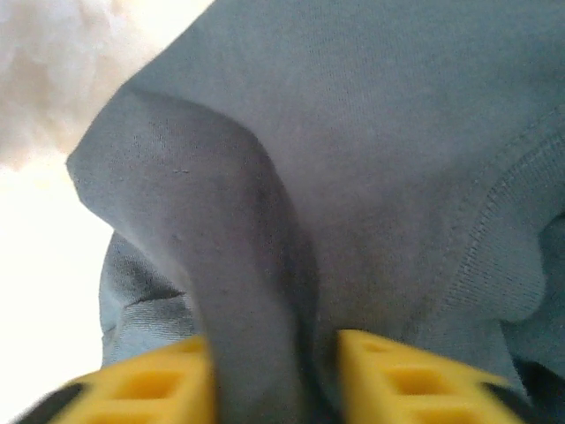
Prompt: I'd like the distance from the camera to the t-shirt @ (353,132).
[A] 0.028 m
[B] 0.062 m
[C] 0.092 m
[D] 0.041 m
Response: [C]

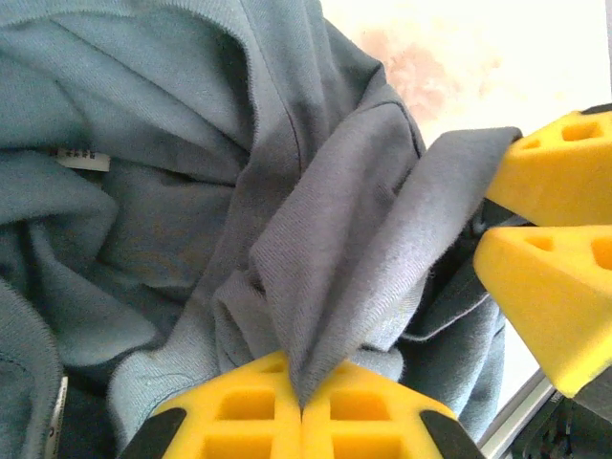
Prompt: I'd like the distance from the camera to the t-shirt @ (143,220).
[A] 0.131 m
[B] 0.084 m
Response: [A]

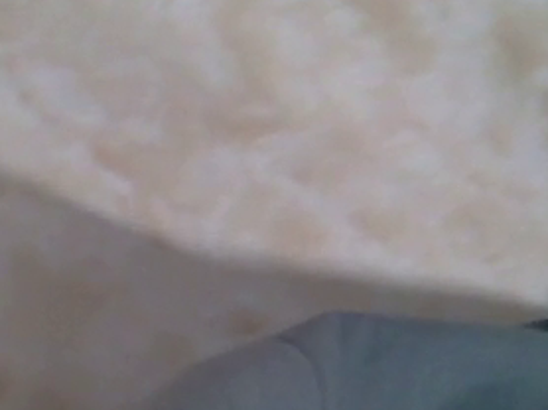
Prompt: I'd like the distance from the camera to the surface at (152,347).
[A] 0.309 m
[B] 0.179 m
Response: [A]

